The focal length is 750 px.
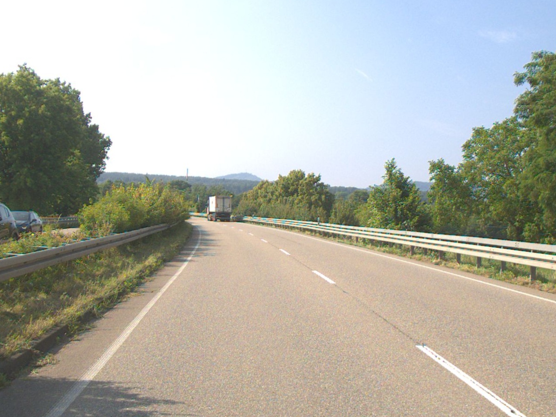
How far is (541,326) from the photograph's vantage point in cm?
1064

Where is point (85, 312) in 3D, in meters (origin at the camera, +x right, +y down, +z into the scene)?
(-2.61, 1.35, 10.13)

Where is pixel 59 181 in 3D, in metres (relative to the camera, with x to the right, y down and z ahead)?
(-22.67, -2.66, 77.73)

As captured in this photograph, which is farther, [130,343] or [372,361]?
[130,343]

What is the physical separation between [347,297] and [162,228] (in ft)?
70.6

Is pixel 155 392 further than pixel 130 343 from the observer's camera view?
No

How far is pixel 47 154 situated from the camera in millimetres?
77630

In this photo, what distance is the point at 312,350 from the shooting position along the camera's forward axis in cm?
867

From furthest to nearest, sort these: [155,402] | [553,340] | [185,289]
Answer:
[185,289] > [553,340] > [155,402]

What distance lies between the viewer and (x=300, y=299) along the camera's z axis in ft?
44.2

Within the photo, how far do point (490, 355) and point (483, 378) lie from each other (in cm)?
121

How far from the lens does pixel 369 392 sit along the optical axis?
6.74 m

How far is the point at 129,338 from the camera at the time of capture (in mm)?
9298

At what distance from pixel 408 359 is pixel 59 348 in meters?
3.92

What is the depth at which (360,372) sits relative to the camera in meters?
7.45

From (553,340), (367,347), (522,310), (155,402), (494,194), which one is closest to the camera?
(155,402)

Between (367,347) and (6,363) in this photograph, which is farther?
(367,347)

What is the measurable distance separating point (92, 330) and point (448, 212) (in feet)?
162

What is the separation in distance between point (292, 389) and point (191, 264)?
15.6m

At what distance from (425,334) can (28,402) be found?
5.37 metres

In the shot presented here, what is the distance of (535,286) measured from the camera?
57.1ft

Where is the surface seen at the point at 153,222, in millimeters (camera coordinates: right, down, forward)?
(-4648, 479, 27970)

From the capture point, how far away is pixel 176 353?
8.28 meters
